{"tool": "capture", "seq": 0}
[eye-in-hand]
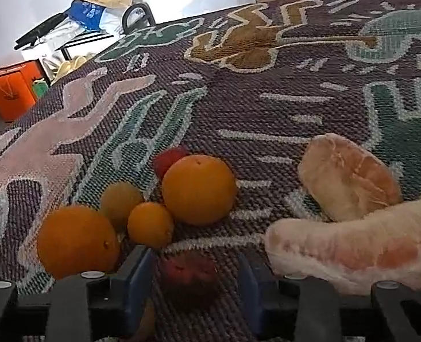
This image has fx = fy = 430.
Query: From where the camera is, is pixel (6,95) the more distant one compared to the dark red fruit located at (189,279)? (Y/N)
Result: Y
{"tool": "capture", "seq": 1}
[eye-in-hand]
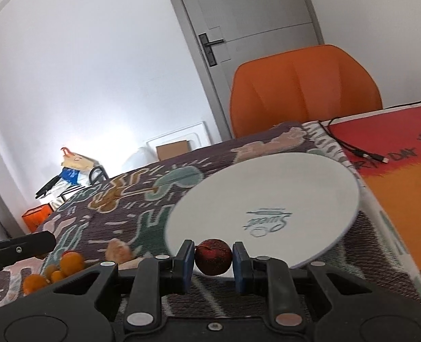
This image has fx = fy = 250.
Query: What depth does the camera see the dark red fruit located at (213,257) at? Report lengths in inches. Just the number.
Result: 4.6
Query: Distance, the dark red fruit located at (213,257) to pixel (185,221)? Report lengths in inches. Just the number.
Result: 6.4
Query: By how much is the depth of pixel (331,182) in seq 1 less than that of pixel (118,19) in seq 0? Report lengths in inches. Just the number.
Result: 56.9
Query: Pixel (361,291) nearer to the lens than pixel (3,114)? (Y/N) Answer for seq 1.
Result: Y
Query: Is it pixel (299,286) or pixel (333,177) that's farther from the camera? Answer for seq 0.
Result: pixel (333,177)
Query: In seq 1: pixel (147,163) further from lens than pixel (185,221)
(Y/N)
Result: Y
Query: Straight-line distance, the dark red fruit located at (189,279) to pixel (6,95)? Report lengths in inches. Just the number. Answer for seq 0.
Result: 99.5
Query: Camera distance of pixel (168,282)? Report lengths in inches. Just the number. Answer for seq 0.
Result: 6.9
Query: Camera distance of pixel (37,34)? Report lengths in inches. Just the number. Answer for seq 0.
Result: 71.5
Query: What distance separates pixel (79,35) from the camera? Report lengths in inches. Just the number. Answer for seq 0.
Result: 71.7
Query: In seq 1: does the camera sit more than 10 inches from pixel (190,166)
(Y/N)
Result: Y
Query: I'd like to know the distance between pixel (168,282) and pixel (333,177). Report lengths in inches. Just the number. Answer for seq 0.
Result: 3.6
